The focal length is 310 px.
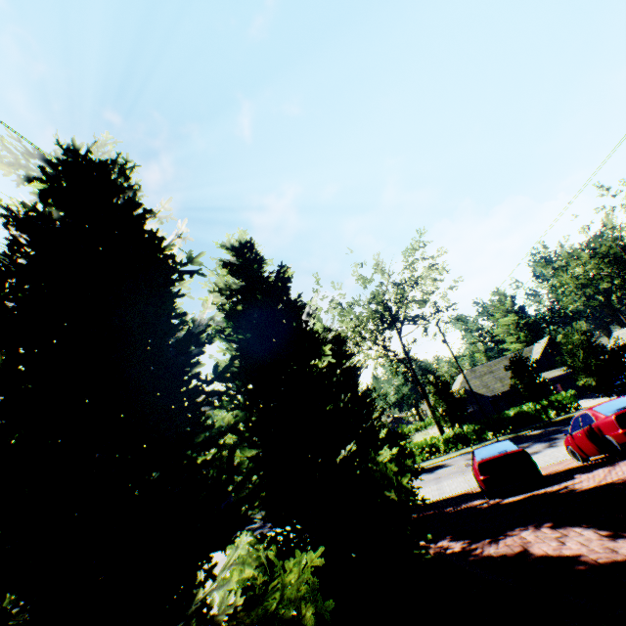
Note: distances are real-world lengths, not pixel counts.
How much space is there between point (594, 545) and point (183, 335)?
748 centimetres

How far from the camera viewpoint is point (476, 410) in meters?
39.6

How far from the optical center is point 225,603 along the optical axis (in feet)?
13.4

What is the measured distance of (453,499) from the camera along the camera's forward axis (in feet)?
48.0

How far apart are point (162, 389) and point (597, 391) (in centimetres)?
2517

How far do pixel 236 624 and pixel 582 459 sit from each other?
1419cm

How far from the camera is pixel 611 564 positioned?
4.62 metres

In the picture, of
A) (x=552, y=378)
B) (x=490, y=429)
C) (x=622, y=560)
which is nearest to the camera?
(x=622, y=560)

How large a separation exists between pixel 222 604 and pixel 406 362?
3790 cm

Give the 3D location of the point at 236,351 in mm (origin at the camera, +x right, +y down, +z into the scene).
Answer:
(-2102, 1058, 8570)

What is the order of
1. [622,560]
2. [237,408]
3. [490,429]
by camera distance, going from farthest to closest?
1. [490,429]
2. [237,408]
3. [622,560]

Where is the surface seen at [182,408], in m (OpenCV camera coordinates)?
(-1.27, 0.93, 3.04)

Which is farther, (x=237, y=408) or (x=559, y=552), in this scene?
(x=237, y=408)

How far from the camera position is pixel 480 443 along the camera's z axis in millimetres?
29734

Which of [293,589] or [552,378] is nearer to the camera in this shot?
[293,589]

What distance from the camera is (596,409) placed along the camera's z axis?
10.4m

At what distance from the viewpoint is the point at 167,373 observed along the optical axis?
12.7ft

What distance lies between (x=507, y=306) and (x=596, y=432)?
242ft

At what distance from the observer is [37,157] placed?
415 cm

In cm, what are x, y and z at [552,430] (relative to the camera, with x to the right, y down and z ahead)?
(1871, 922, 2448)

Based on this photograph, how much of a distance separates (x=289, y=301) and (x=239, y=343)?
1.85m

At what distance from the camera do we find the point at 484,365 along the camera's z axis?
45.9 m

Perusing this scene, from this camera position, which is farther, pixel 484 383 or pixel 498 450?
pixel 484 383
